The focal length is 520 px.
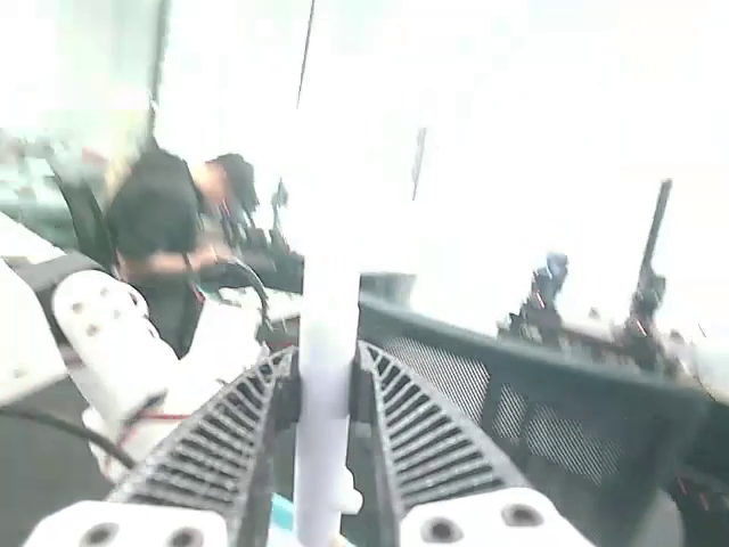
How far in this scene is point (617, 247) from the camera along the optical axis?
2.311m

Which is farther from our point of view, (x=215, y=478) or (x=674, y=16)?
(x=674, y=16)

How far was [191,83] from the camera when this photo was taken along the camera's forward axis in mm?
3034

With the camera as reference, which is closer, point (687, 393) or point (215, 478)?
point (215, 478)

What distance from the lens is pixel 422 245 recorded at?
119.29 inches

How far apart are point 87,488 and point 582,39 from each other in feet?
8.722

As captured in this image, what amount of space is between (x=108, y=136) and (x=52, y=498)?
2.752m

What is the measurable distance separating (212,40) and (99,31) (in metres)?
0.608

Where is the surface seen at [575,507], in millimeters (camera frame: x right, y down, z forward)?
(230, 251, 548)

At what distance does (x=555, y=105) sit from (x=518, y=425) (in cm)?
231.2

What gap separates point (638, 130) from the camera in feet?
7.482

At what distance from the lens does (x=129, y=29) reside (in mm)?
2809

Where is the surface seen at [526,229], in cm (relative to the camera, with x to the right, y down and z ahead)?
(85.5, -20.5, 262.3)

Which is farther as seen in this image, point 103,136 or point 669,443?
point 103,136

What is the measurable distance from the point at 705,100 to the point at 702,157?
0.233 m

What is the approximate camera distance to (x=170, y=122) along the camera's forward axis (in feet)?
9.801

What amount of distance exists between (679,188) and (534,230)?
64.5cm

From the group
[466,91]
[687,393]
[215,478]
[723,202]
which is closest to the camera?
[215,478]

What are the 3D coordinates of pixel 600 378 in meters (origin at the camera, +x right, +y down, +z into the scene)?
(0.238, 0.107, 0.508)

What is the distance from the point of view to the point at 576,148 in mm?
2460

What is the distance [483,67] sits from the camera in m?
2.726

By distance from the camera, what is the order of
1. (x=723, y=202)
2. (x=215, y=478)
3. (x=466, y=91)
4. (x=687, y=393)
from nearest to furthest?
1. (x=215, y=478)
2. (x=687, y=393)
3. (x=723, y=202)
4. (x=466, y=91)

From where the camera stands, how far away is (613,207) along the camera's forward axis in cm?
234.6
